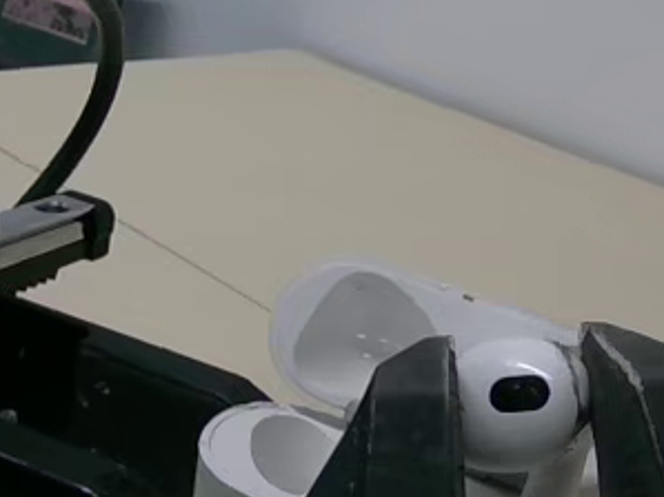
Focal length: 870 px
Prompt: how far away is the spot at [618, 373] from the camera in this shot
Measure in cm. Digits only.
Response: 8.1

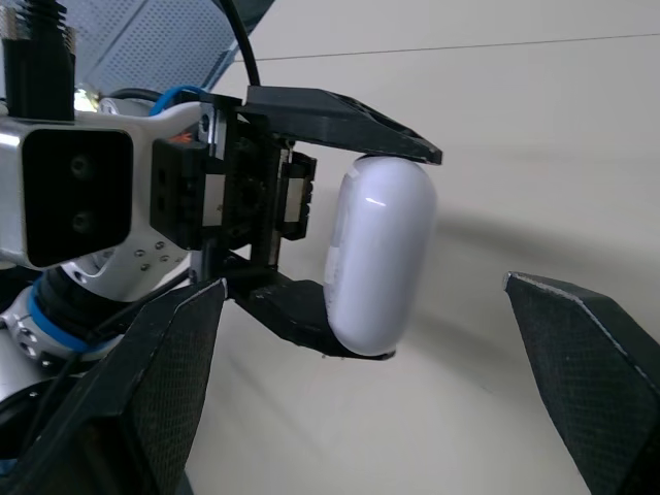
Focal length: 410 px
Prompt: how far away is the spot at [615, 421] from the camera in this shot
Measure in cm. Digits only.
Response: 6.4

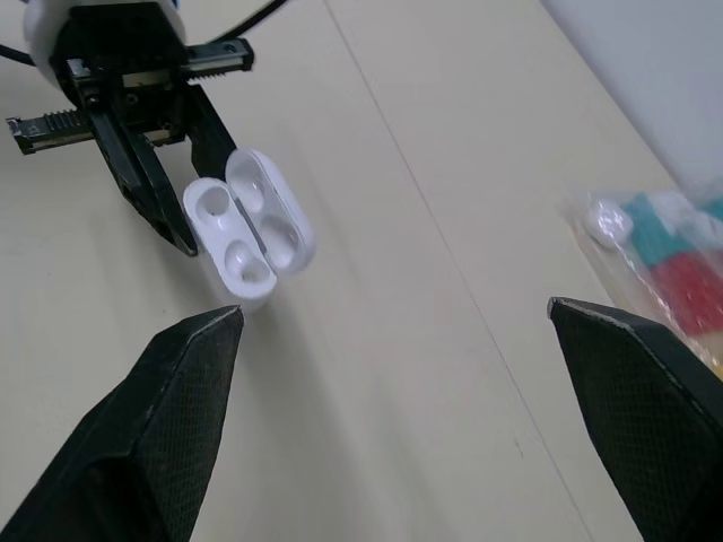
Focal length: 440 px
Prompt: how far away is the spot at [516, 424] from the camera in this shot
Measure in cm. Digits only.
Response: 31.4

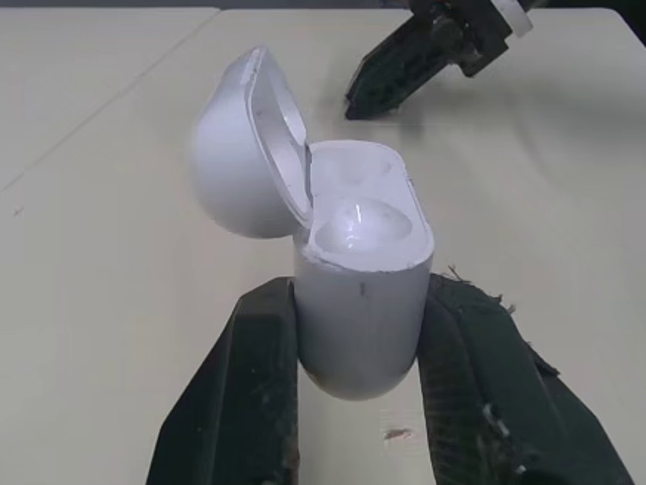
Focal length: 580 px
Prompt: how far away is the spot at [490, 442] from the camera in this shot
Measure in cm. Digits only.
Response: 6.2

